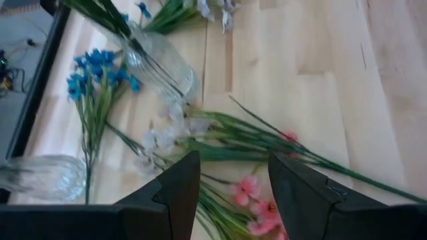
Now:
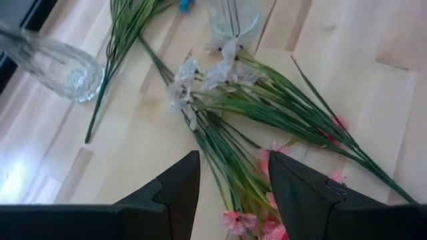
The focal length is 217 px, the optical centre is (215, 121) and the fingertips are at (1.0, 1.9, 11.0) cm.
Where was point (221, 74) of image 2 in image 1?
[170, 136]
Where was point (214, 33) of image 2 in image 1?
[164, 100]
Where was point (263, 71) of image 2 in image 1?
[211, 117]
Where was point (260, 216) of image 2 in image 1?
out of view
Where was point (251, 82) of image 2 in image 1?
[203, 130]
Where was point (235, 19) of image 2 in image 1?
[175, 84]
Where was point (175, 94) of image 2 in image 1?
[142, 164]
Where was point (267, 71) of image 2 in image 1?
[214, 116]
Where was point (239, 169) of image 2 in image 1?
[216, 211]
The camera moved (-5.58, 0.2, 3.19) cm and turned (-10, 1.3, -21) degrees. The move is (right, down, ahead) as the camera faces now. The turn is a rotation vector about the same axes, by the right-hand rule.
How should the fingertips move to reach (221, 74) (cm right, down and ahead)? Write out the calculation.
Match in image 1: (170, 136)
Lens distortion: small
With the camera's turn undone = (170, 136) rotated by (10, -1.3, 21) degrees = (169, 80)
Shift in x = 169 − 221 = -52 px
Pixels from centre = 169 − 215 = -46 px
Depth = (focal length × move right − pixels from centre × move ahead) ÷ shift = (217 × (-5.58) − (-46) × 3.19) ÷ (-52) = (-1210.86 − (-146.74)) ÷ (-52) = -1064.12 ÷ (-52) = 20.5 cm
Right of the camera = (x − centre x) × depth ÷ focal length = (221 − 215) × 20.5 ÷ 217 = 0.6 cm
Down from the camera = (y − centre y) × depth ÷ focal length = (74 − 121) × 20.5 ÷ 217 = -4.4 cm
From the fingertips = (right, down, depth) − fingertips = (0.6, -4.4, 20.5) − (1.0, 1.9, 11.0) = (-0.4, -6.3, 9.5) cm
If I closed now, would that point be between the fingertips? no
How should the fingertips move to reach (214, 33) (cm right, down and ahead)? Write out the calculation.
Match in image 1: (164, 100)
Lens distortion: small
With the camera's turn undone = (164, 100) rotated by (10, -1.3, 21) degrees = (175, 42)
Shift in x = 175 − 214 = -39 px
Pixels from centre = 175 − 215 = -40 px
Depth = (focal length × move right − pixels from centre × move ahead) ÷ shift = (217 × (-5.58) − (-40) × 3.19) ÷ (-39) = (-1210.86 − (-127.6)) ÷ (-39) = -1083.26 ÷ (-39) = 27.8 cm
Right of the camera ≈ -0.1 cm
Down from the camera ≈ -11.4 cm
From the fingertips = (right, down, depth) − fingertips = (-0.1, -11.4, 27.8) − (1.0, 1.9, 11.0) = (-1.1, -13.3, 16.8) cm
If I closed now, would that point be between the fingertips? no
